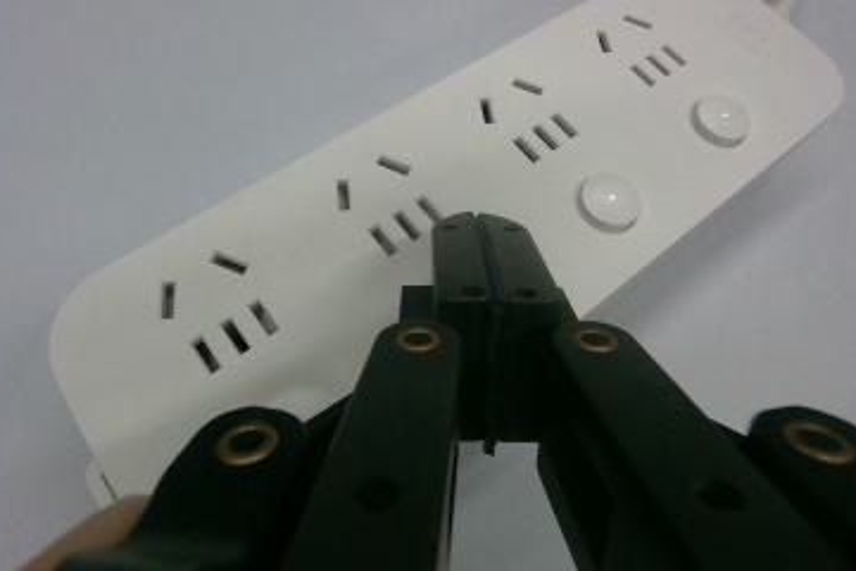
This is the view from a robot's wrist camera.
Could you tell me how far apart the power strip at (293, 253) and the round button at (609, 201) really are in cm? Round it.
~8 cm
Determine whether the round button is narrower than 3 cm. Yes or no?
yes
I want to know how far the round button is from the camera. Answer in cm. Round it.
12 cm or so.
